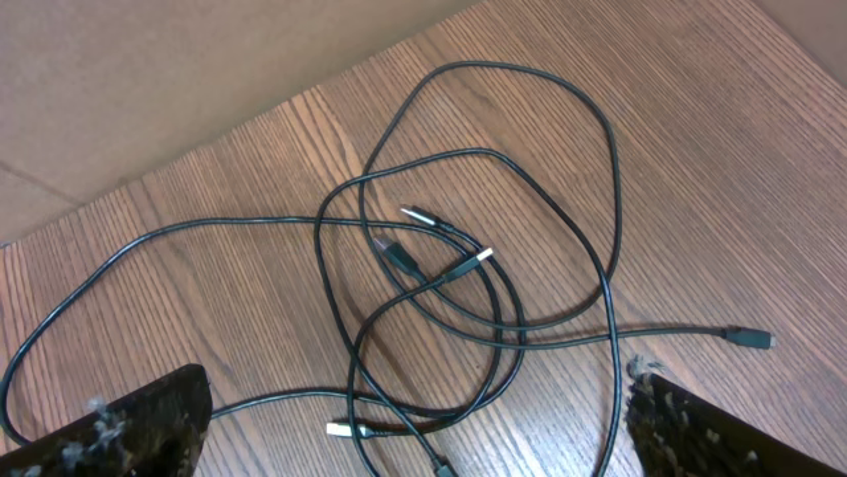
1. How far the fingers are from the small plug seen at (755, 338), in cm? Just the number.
31.4
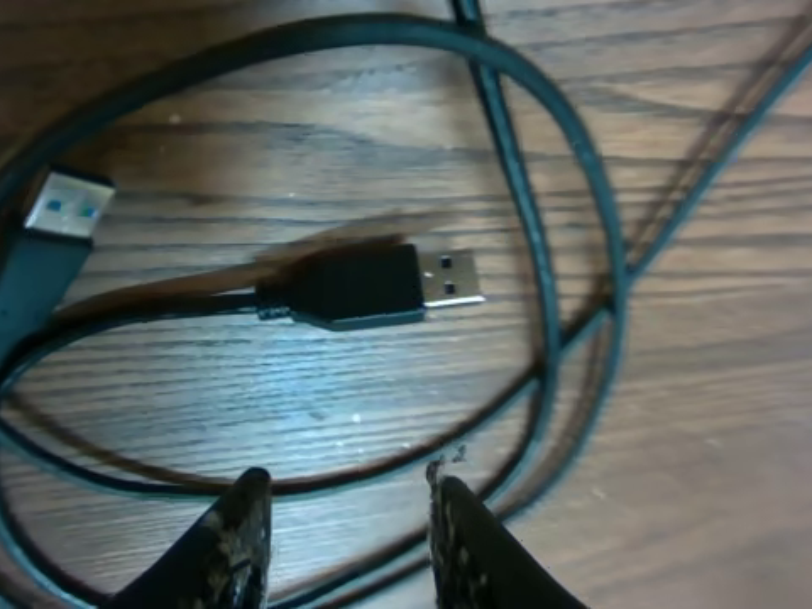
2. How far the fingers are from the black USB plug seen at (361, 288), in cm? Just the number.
4.4
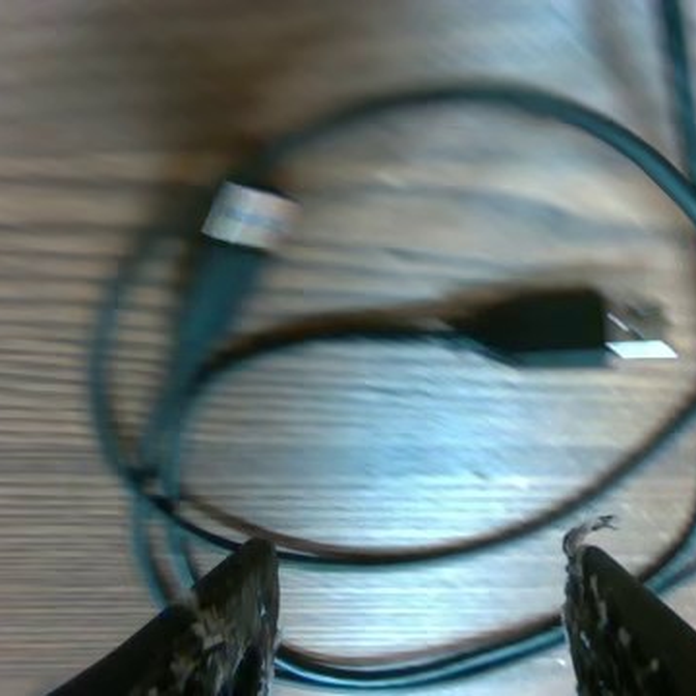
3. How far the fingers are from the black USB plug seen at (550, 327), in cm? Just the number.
7.1
